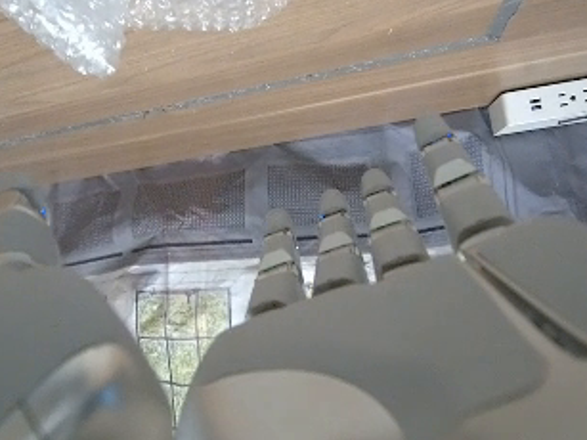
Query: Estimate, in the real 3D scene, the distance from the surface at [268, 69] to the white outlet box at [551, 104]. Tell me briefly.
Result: approx 40.3 cm
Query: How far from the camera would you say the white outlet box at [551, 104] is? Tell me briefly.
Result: Looks like 58.0 cm.
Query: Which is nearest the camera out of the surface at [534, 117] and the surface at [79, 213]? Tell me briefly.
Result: The surface at [534, 117] is nearer the lens.
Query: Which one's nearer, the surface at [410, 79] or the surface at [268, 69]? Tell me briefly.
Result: The surface at [268, 69] is closer.
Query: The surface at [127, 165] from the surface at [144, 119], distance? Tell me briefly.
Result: Just about 25.6 cm.
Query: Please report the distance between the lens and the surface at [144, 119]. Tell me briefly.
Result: The surface at [144, 119] sits about 50.2 cm away.
